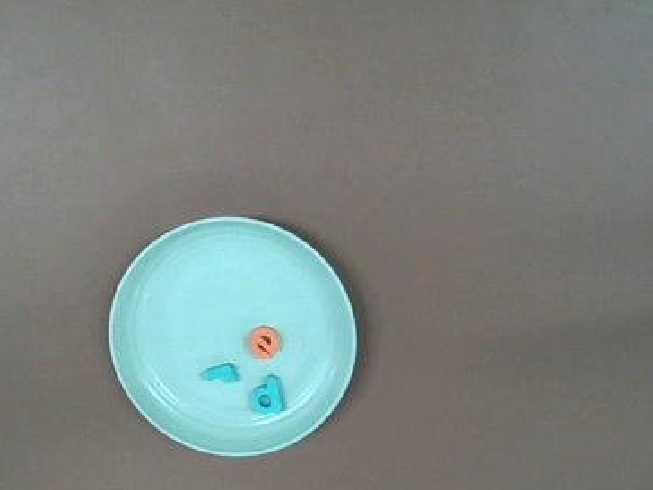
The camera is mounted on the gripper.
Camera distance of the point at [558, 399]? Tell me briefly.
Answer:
The point at [558, 399] lies at roughly 57.4 cm from the camera.
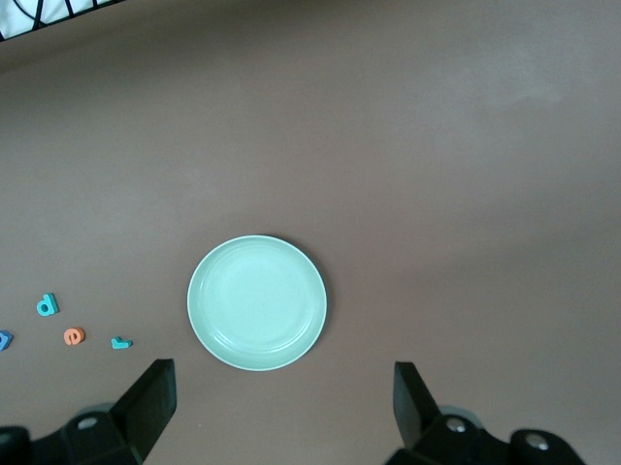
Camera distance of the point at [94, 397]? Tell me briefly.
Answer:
The point at [94, 397] lies at roughly 57.9 cm from the camera.
